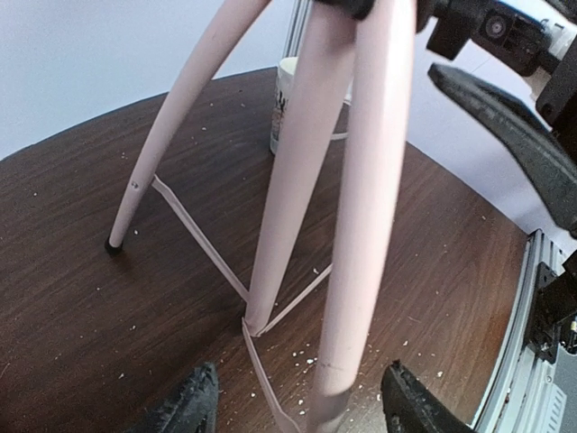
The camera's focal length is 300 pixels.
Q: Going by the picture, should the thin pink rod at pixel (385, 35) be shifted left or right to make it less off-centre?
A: Left.
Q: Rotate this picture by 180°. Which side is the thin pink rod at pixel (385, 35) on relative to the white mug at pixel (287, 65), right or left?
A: Left.
